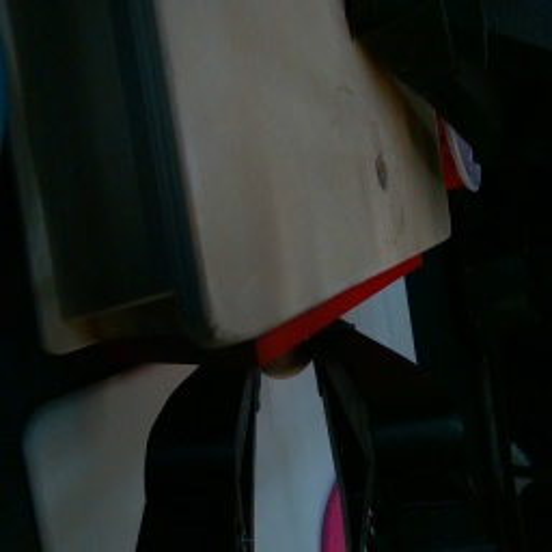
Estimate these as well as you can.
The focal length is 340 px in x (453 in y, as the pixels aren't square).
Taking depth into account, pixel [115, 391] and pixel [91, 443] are 1.7 cm apart.
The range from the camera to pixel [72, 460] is 13.2 cm.
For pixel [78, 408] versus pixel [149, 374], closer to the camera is pixel [78, 408].
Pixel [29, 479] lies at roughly 12.4 cm from the camera.
